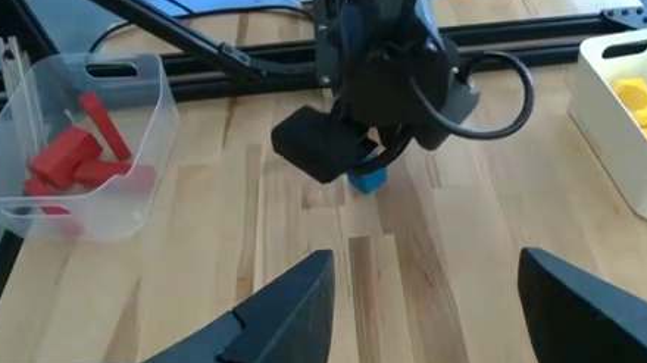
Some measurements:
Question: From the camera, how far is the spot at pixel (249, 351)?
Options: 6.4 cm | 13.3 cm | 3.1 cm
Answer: 6.4 cm

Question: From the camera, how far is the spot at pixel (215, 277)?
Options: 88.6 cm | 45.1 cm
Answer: 45.1 cm

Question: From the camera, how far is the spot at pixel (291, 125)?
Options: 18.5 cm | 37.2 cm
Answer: 37.2 cm

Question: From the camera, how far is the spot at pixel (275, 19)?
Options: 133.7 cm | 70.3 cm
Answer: 70.3 cm

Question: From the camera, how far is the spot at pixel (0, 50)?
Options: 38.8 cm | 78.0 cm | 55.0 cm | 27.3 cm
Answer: 55.0 cm

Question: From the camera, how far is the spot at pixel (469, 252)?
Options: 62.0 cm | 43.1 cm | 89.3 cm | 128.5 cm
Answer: 43.1 cm

